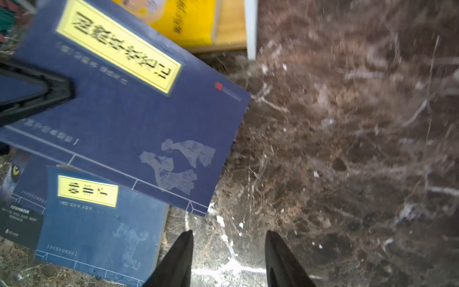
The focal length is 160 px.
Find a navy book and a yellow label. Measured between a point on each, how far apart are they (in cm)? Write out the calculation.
Navy book: pixel (145, 128), depth ≈ 14.6 cm
Yellow label: pixel (86, 26), depth ≈ 13.1 cm
Offset across the image ≈ 8.6 cm
Depth offset = 14.6 - 13.1 = 1.5 cm
Distance = sqrt(offset across the image^2 + depth offset^2) = sqrt(8.6^2 + 1.5^2) = 8.7 cm
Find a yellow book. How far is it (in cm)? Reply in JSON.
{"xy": [185, 20], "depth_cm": 24.7}
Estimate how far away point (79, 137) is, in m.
0.131
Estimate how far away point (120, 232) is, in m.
0.230
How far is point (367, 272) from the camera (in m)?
0.176
